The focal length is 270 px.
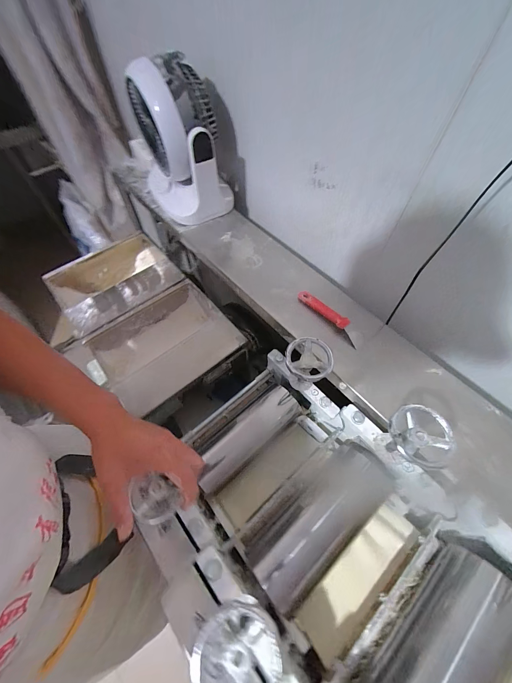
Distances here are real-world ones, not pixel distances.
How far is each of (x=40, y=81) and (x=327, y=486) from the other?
1253 millimetres

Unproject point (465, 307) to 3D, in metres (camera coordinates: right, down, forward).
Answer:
(0.369, -0.060, 0.477)

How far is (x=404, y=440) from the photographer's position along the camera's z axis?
0.343 m

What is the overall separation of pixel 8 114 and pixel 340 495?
5.819 ft

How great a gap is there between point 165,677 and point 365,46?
1855 mm

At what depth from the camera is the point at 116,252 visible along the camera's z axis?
812 mm

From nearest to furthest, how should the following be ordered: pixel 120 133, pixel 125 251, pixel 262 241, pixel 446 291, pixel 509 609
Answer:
1. pixel 509 609
2. pixel 446 291
3. pixel 262 241
4. pixel 125 251
5. pixel 120 133

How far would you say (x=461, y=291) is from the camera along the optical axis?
1.518ft

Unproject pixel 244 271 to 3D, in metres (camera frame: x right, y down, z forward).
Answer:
(-0.026, -0.153, 0.597)

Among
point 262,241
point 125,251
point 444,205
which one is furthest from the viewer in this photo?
point 125,251

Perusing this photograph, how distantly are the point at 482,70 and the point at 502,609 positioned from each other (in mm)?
626

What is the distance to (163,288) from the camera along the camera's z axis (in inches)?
26.63

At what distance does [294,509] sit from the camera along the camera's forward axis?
414 mm

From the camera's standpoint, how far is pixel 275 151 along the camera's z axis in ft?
2.870

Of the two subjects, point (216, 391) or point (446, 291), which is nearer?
point (446, 291)

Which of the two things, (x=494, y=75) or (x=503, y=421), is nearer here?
(x=494, y=75)

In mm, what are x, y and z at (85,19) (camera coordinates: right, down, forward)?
(-451, -852, 715)

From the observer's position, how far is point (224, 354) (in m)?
0.582

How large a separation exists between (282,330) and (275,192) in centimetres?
85.6

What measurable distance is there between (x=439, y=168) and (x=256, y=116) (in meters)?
0.498

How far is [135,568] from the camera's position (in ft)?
1.649

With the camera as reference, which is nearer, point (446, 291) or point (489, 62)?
point (489, 62)

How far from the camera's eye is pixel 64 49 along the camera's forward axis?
2.456 feet
